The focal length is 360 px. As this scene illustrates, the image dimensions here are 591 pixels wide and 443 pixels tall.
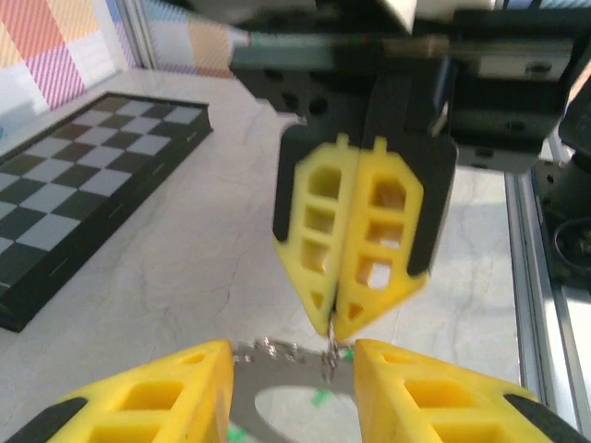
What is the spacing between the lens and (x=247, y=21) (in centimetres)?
8.9

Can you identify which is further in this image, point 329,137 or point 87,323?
point 87,323

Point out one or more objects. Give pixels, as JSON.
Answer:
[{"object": "grey ring plate", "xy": [242, 392]}, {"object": "keys", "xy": [329, 364]}]

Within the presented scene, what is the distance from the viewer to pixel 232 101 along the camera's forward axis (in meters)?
0.618

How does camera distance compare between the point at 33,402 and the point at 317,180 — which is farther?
the point at 33,402

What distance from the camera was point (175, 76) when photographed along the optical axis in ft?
2.344

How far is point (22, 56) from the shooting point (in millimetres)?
574

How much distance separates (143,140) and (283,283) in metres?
0.263

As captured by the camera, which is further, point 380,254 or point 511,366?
point 511,366

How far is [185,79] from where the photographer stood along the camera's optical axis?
697 mm

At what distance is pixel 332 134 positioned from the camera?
0.352ft

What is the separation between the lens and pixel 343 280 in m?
0.111

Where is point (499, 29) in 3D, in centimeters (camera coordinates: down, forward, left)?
(-5.0, 9.3, -5.4)

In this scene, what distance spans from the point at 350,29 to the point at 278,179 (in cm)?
4.7

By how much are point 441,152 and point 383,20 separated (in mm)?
35

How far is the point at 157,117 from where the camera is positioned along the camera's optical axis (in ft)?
1.616

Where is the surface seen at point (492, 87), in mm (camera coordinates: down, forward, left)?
(-42, 110, -62)

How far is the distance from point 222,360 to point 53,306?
30.8cm
